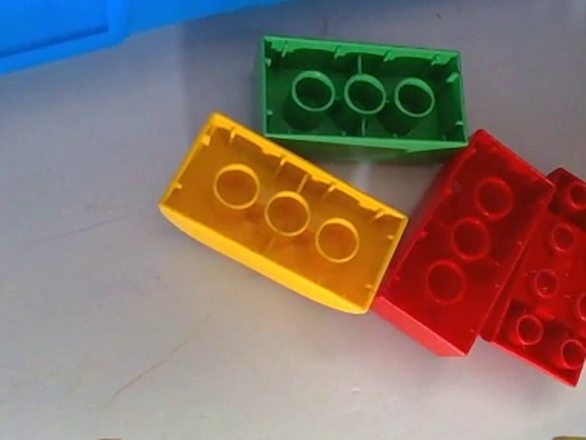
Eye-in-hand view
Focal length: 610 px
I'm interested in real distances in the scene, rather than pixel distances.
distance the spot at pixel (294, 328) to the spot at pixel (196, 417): 0.039 metres
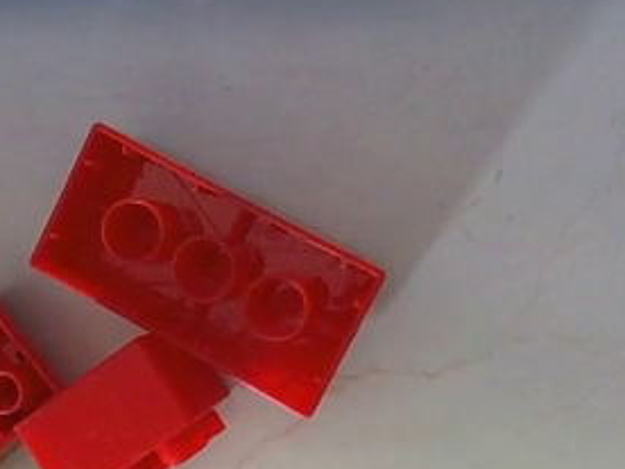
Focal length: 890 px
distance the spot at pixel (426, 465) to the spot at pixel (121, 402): 0.067 metres
